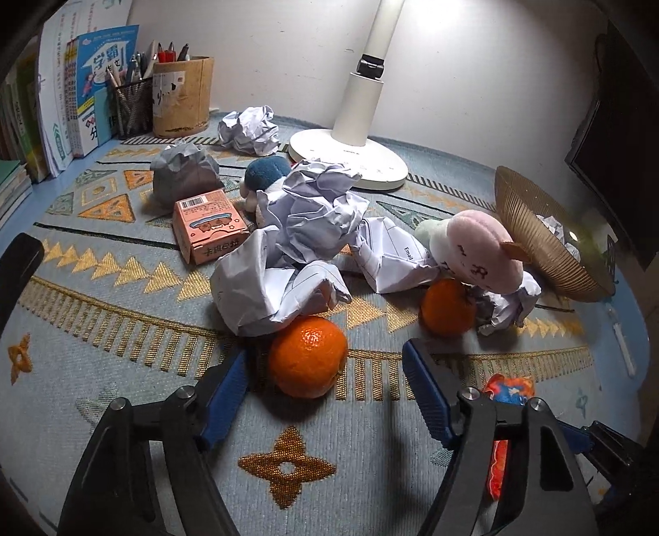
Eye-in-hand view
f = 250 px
How much greater is the camera distance to the blue plush toy @ x=263, y=175 than to the pink plush toy @ x=477, y=251? Give it in cm. Use a full sentence.

Seen from the camera, the blue plush toy @ x=263, y=175 lies further off than the pink plush toy @ x=477, y=251 by about 5.3 cm.

How much deeper does the salmon cardboard carton @ x=208, y=231 sit in the image than the patterned rug @ x=123, y=391? Give it in cm. Use a full sentence.

In this image, the salmon cardboard carton @ x=208, y=231 is behind the patterned rug @ x=123, y=391 by roughly 5.8 cm.

Figure out whether the point at x=317, y=452 or the point at x=457, y=254 is nearer the camera. Use a full sentence.

Of the two, the point at x=457, y=254 and the point at x=317, y=452, the one nearest the camera is the point at x=317, y=452.

